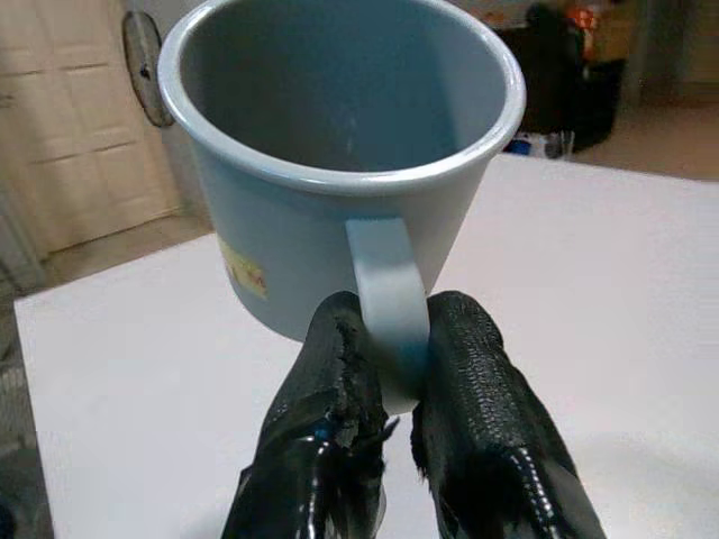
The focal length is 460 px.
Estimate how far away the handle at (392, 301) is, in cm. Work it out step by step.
Physical size ≈ 3.6 cm
Opposite edges: (377, 219), (413, 406)
Size in the image = √((413 - 377)² + (406 - 219)²) = 190 px
Distance = focal length × physical size / size in the image = 460 × 3.6 / 190 = 8.7 cm
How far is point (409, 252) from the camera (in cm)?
8.8
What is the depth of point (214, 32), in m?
0.115
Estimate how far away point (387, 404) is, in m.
0.084
